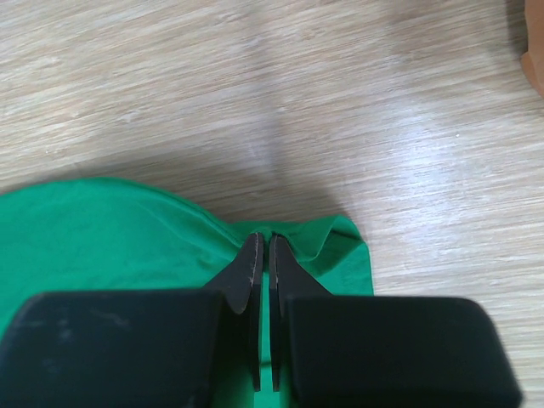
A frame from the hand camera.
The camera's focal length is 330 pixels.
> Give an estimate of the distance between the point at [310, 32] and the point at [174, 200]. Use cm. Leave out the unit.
13.5
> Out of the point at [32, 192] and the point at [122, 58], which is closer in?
point at [122, 58]
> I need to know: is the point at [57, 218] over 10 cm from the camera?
yes
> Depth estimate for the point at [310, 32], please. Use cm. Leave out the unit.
18.8
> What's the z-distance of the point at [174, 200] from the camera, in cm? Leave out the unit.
22.5
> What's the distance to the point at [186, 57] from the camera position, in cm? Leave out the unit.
20.2
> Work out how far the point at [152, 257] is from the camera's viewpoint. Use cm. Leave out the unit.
25.2
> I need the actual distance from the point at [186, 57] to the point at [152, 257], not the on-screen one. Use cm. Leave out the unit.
14.5
